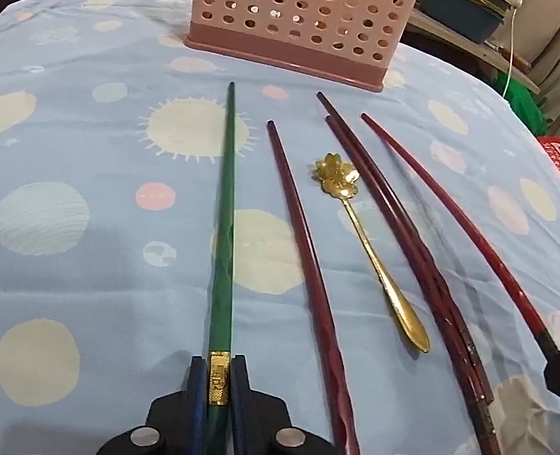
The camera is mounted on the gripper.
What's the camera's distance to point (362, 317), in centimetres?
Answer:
~15.5 cm.
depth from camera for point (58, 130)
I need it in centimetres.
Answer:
~18.5 cm.
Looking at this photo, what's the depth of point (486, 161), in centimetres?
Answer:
~29.9 cm.
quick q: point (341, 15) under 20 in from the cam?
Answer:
Yes.
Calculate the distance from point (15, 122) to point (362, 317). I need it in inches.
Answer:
~9.2 in.
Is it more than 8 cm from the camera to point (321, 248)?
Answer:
Yes.
